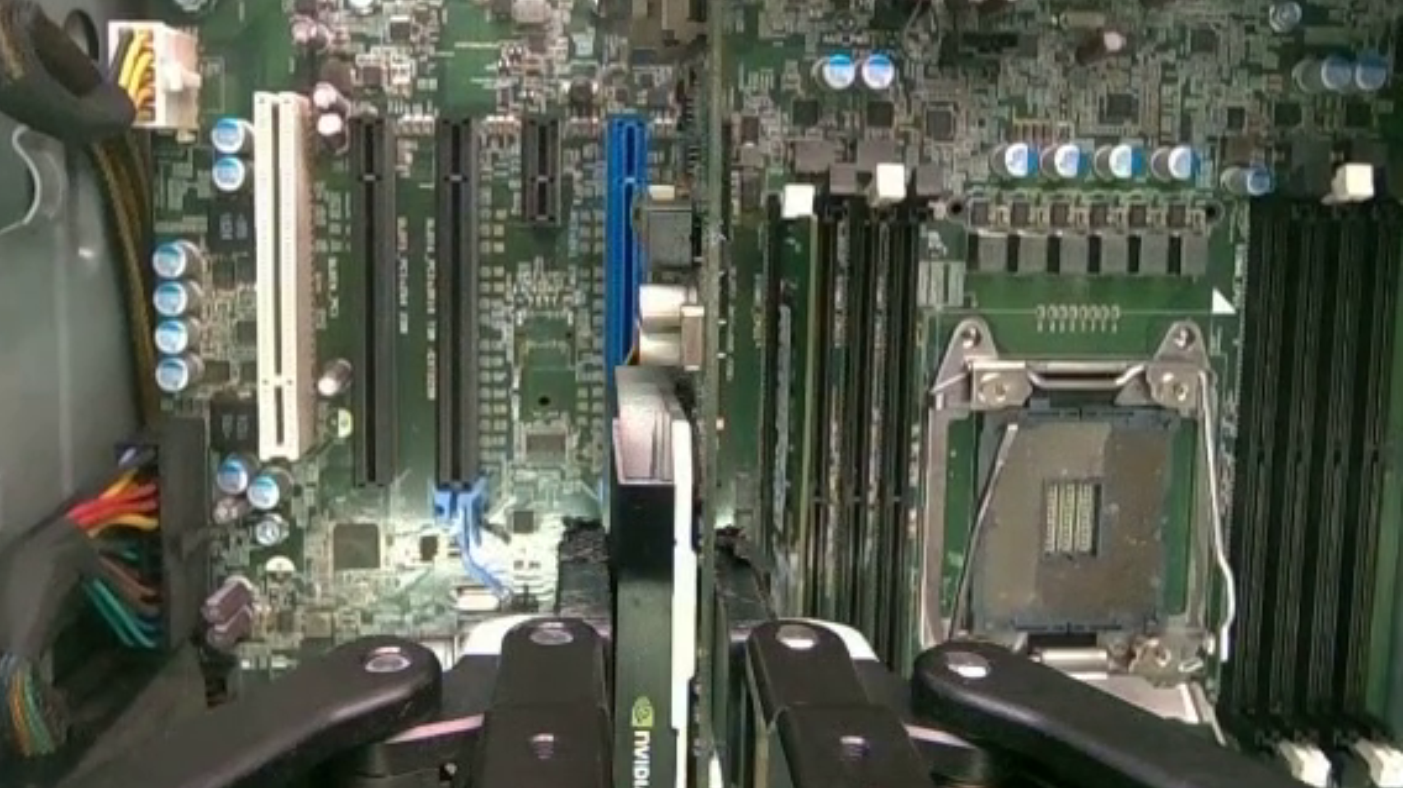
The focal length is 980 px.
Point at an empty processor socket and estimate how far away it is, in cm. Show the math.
Location: (1070, 517)
Opposite edges: (1073, 635), (1080, 353)
Span in the image = sqrt((1080 - 1073)^2 + (635 - 353)^2) = 282 px
Actual span ≈ 7.4 cm
Distance = focal length * actual span / span in the image = 980 * 7.4 / 282 = 25.7 cm
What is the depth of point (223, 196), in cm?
23.5
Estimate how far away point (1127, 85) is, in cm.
24.2
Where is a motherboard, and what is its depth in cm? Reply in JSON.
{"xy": [539, 470], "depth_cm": 24.5}
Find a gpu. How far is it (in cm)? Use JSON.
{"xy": [650, 517], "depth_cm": 12.7}
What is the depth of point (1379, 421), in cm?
25.0
